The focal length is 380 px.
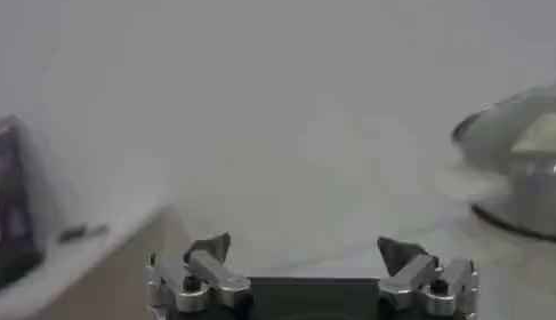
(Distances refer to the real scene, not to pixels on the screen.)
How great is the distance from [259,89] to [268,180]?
0.424ft

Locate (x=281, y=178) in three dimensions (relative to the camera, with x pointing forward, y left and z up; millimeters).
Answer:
(545, -6, -27)

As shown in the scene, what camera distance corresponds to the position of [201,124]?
1.771ft

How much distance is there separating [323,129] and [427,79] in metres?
0.160

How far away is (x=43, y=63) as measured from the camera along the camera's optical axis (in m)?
0.538

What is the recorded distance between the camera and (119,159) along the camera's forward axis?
55.1cm

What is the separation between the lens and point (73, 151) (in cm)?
55.3

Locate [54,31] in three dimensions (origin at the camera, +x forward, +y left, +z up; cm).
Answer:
(53.1, 31.6, 18.2)

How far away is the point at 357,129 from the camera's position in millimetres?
530

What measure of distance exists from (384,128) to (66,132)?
0.458 metres

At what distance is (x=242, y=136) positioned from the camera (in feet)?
1.769

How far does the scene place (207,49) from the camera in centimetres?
52.5

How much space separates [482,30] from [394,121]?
0.173m

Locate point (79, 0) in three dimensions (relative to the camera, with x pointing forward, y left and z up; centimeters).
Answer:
(52.4, 27.8, 22.3)

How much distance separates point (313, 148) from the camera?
21.12 inches

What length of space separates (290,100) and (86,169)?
0.315m

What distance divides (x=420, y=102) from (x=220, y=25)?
0.981 ft

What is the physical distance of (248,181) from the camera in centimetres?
54.7
